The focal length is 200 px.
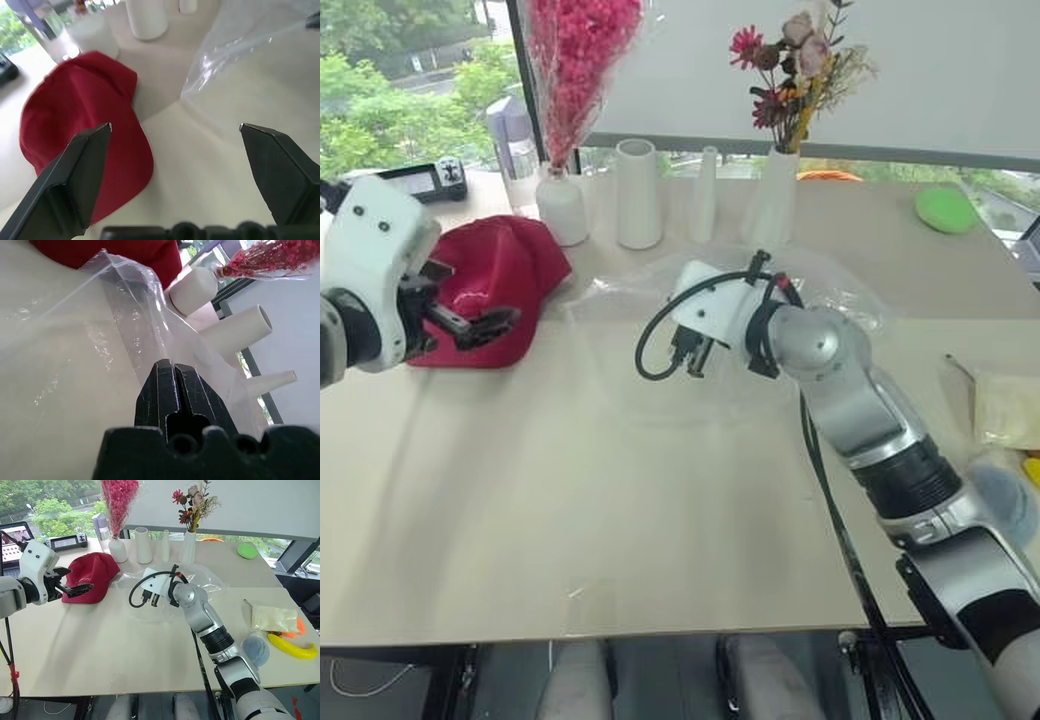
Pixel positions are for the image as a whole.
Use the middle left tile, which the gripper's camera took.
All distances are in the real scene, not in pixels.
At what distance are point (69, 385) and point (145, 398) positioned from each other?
0.133 m

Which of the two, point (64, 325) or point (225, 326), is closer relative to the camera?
point (64, 325)

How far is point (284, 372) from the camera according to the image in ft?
1.034

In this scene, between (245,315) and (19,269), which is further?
(245,315)

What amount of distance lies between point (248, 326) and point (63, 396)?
251 millimetres

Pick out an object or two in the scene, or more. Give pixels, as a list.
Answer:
- red cap (125,255)
- bag (125,315)

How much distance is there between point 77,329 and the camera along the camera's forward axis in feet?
0.682

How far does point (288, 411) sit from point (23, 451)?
2.254 feet

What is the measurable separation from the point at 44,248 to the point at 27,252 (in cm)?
1.8

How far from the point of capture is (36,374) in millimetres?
164

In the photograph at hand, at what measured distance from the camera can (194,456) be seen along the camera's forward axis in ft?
0.176

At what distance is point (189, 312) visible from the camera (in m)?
0.368

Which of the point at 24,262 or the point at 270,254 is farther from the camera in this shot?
the point at 270,254

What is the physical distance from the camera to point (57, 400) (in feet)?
0.551

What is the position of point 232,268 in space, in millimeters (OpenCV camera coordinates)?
(121, -146, 315)

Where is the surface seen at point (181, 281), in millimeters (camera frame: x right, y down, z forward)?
(41, -132, 332)

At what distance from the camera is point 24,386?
0.509 feet

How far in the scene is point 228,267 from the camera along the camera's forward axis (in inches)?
12.55
